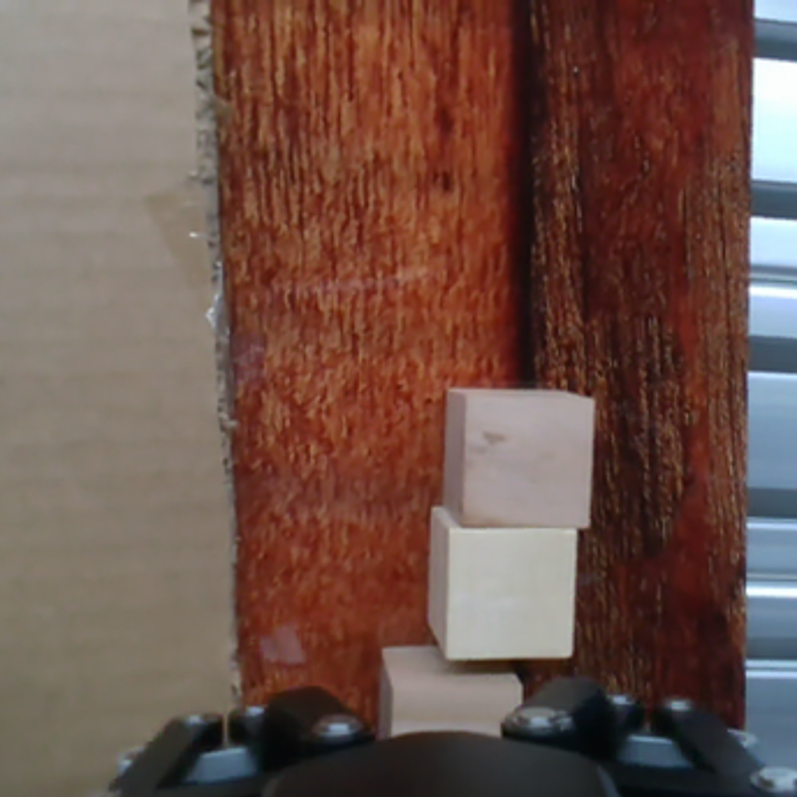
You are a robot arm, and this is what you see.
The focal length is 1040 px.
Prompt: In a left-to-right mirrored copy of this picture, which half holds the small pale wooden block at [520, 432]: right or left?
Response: left

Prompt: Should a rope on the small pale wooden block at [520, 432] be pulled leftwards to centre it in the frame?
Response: yes

